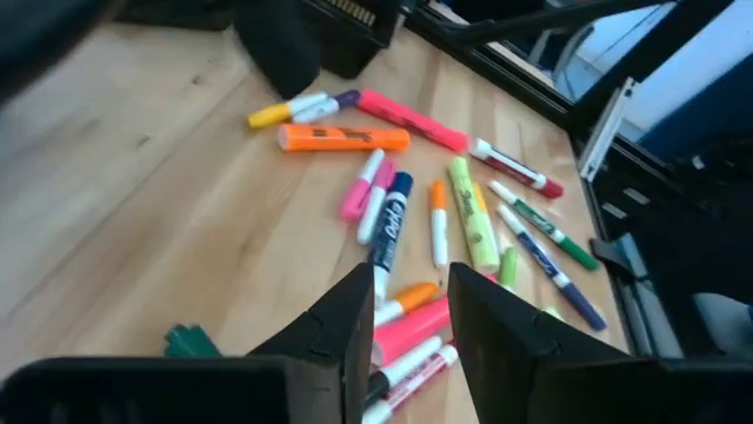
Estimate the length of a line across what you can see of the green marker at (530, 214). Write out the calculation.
True size: about 13.5 cm
Opposite edges: (489, 181), (595, 267)
Size in the image = sqrt((595 - 489)^2 + (267 - 181)^2) = 136 px
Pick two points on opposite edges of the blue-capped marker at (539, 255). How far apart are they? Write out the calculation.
True size: about 13.4 cm
Opposite edges: (499, 208), (602, 329)
Size in the image = sqrt((602 - 499)^2 + (329 - 208)^2) = 159 px
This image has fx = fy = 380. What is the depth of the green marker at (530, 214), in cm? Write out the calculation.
Distance = focal length * true size / size in the image = 380 * 13.5 / 136 = 37.7 cm
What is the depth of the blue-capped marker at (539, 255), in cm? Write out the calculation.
Distance = focal length * true size / size in the image = 380 * 13.4 / 159 = 32.0 cm
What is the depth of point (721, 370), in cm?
3.6
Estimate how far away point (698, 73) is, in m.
2.622
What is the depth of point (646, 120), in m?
2.918
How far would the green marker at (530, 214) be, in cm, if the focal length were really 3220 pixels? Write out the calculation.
Distance = focal length * true size / size in the image = 3220 * 13.5 / 136 = 319.6 cm
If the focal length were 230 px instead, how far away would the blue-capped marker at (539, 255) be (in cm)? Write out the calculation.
Distance = focal length * true size / size in the image = 230 * 13.4 / 159 = 19.4 cm
